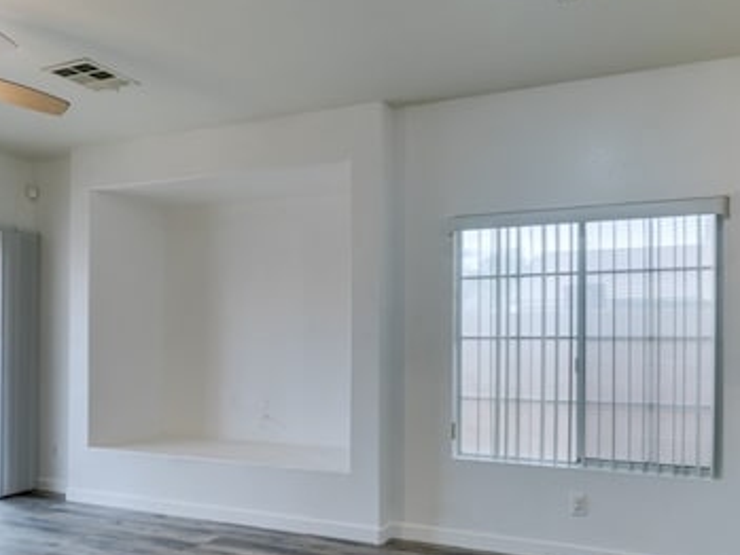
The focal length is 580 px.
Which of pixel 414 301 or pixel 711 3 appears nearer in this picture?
pixel 711 3

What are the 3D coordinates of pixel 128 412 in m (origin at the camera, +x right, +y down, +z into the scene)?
(-2.13, 1.23, 5.33)

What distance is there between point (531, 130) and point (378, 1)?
139 centimetres

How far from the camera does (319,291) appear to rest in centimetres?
502

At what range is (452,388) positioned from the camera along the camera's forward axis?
12.7 feet

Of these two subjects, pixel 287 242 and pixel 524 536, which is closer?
pixel 524 536

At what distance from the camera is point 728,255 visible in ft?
10.4

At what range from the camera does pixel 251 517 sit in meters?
4.31

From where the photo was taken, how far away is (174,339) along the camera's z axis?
5701 mm

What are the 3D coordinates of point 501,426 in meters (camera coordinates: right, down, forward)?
(0.88, 1.00, 3.72)

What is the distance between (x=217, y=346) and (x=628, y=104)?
3.98 metres

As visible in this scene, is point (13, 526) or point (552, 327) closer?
point (552, 327)

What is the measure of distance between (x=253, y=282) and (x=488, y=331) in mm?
2418

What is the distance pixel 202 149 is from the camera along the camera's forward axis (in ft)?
15.9

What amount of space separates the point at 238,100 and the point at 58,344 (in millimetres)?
3008

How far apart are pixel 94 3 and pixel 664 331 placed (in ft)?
11.4

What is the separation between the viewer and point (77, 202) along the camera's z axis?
5.36 m

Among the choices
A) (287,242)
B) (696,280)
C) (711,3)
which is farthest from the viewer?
(287,242)

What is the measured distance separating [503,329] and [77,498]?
3.95m

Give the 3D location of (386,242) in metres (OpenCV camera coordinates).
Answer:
(0.14, -0.23, 4.07)

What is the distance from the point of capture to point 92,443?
5070mm

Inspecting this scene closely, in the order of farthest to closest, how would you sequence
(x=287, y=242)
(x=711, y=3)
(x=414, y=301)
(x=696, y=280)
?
(x=287, y=242), (x=414, y=301), (x=696, y=280), (x=711, y=3)

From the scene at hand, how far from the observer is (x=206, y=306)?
5.60 meters
